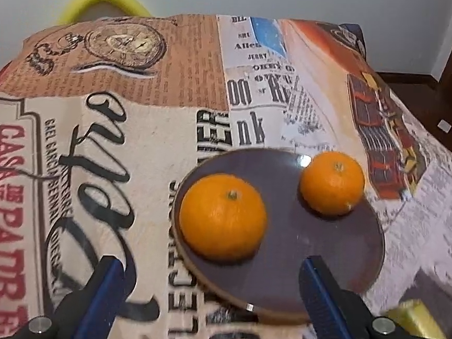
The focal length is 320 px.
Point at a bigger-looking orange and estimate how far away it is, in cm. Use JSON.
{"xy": [222, 219], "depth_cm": 22.5}
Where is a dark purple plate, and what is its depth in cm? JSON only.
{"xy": [263, 285], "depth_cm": 23.7}
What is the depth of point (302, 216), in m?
0.297
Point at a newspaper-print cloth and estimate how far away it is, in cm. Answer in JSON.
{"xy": [69, 168], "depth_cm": 29.9}
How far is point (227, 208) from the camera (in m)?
0.228
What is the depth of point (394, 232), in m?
0.287
